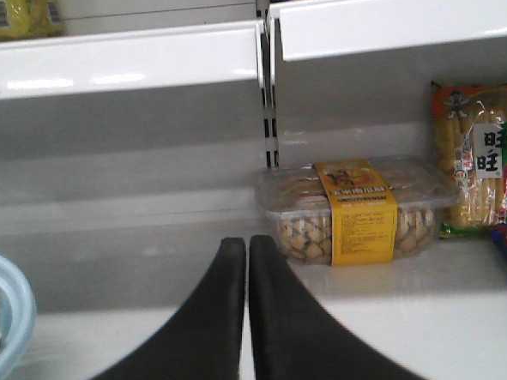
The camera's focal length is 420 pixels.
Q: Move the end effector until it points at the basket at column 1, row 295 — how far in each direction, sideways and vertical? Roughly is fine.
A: Move the gripper 18 centimetres to the left and 14 centimetres down.
